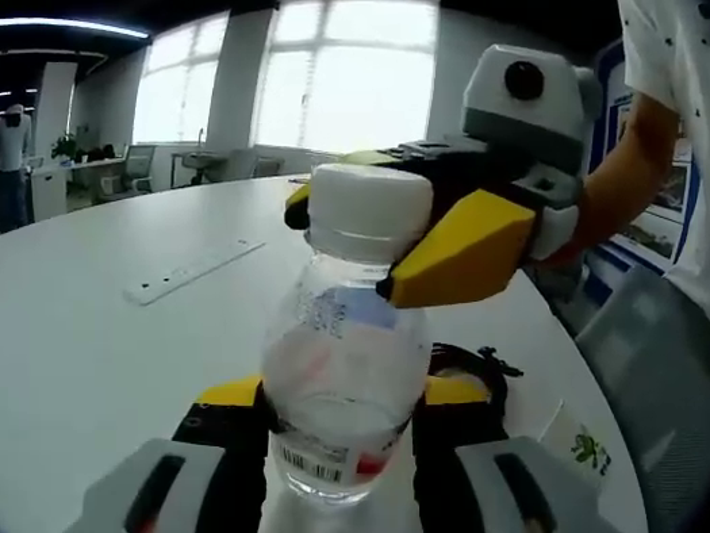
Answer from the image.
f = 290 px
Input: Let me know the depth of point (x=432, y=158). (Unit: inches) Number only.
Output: 4.6
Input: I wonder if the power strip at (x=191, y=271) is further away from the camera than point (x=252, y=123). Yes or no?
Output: no
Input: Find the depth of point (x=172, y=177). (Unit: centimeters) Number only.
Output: 253.7
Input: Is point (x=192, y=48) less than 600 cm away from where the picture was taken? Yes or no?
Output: yes
